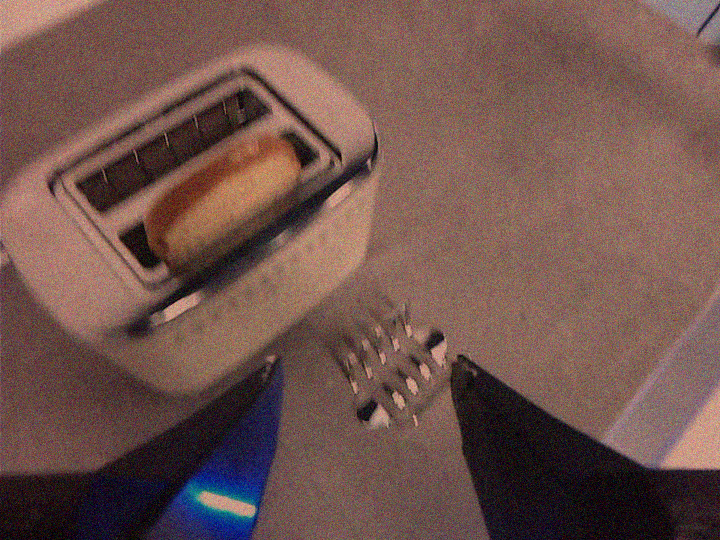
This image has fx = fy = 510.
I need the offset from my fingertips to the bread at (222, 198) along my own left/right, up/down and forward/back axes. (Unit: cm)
left: 8.8 cm, then up: 0.5 cm, then forward: 18.9 cm
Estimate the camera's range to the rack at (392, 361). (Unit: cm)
49.1 cm
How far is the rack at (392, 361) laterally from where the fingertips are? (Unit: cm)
right: 2.3 cm
